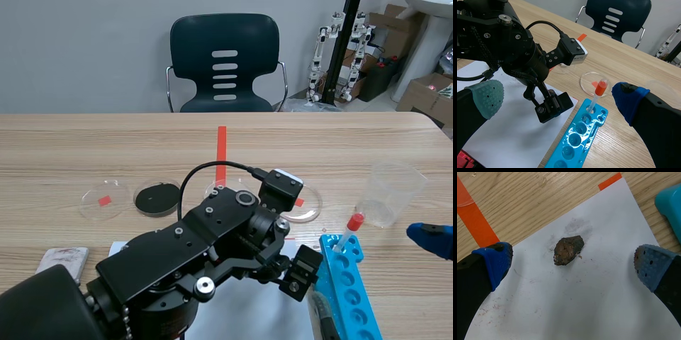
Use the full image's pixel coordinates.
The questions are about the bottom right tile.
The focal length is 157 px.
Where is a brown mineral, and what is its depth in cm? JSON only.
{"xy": [568, 250], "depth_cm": 11.6}
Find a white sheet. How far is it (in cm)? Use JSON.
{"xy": [594, 308], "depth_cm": 14.1}
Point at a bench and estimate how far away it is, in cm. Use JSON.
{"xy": [546, 186], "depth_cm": 12.9}
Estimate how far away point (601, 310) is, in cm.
14.1
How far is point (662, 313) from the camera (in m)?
0.14
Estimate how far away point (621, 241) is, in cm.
12.9
